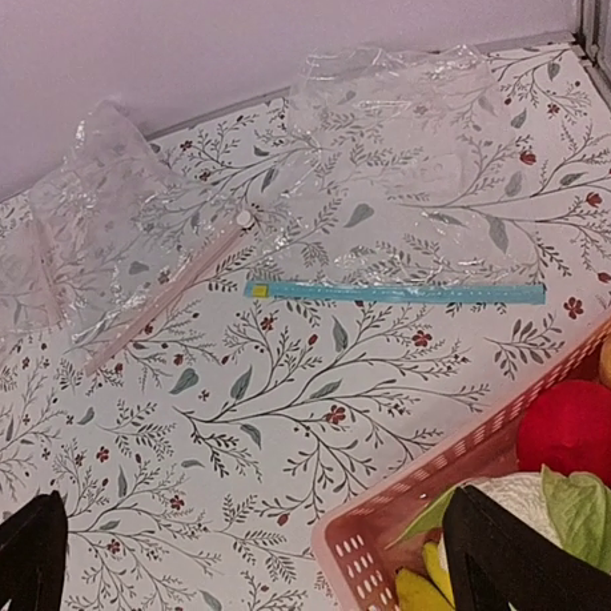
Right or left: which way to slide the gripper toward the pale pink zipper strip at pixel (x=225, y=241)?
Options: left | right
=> left
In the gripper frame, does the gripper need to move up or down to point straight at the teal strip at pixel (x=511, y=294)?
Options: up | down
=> down
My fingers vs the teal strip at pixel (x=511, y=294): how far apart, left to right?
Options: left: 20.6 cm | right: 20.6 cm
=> right: 20.6 cm
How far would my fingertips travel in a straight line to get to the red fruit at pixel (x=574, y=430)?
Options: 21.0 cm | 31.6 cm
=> 21.0 cm
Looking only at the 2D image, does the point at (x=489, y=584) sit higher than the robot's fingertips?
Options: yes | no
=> no
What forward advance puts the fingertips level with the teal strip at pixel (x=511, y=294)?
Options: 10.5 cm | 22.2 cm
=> 22.2 cm
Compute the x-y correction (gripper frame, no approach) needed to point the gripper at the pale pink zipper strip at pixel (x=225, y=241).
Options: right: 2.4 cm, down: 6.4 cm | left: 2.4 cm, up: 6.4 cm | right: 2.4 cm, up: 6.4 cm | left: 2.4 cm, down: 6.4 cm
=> left: 2.4 cm, down: 6.4 cm
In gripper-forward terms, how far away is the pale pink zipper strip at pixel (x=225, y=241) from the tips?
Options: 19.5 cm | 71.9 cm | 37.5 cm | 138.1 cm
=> 37.5 cm
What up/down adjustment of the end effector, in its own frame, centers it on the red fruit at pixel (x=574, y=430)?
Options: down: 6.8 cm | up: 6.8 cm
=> down: 6.8 cm
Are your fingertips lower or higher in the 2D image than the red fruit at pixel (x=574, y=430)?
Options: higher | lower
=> lower
